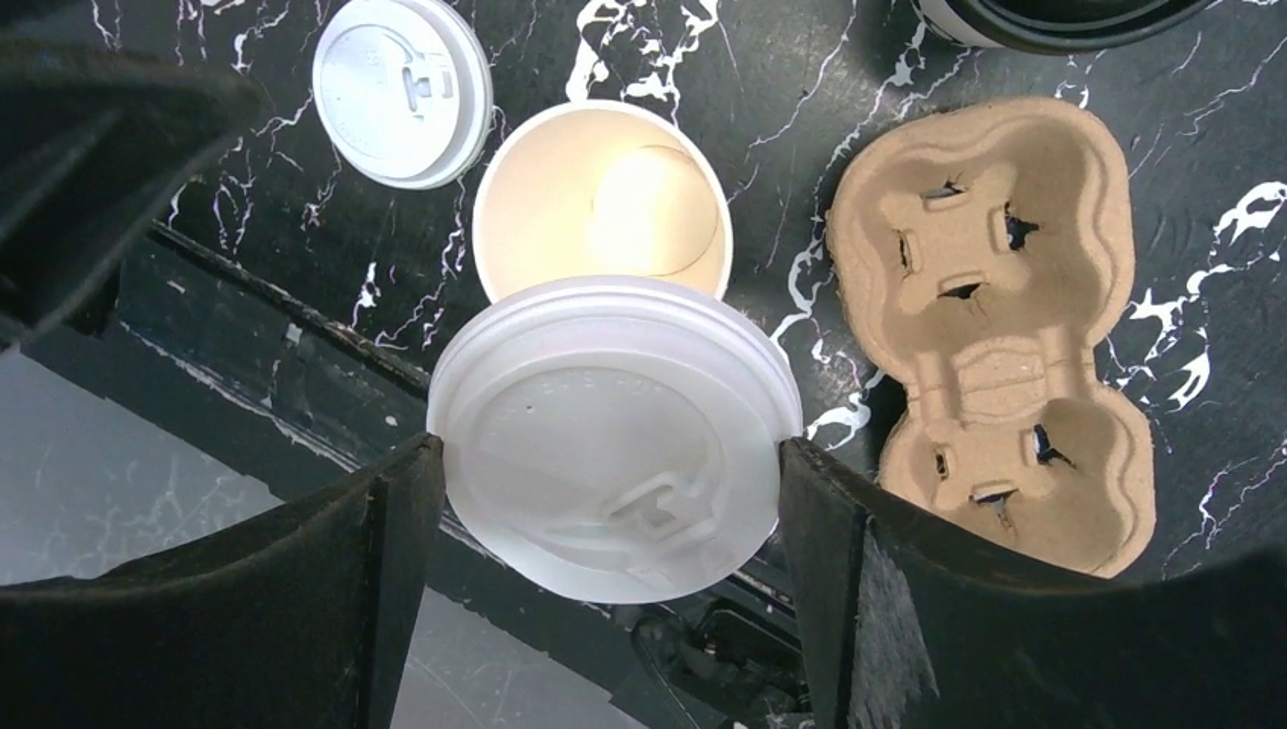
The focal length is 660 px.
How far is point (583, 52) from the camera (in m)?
0.301
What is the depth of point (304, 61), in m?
0.327
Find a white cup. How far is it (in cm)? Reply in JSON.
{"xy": [601, 204], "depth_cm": 31.4}
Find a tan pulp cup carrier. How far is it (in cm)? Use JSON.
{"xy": [981, 239], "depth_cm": 28.9}
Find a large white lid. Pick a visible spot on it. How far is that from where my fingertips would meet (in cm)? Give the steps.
Where the fingertips would meet: pixel (609, 449), depth ≈ 14.9 cm
Large white lid: pixel (613, 395), depth ≈ 13.8 cm
Forward = object depth - fingertip depth = 13.8 - 14.9 = -1.1 cm
Right of the fingertips ≈ 0.1 cm
Down from the fingertips ≈ -1.3 cm
Total distance = sqrt(forward^2 + right^2 + down^2) = sqrt((-1.1)^2 + 0.1^2 + (-1.3)^2) = 1.7 cm
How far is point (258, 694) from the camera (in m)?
0.072
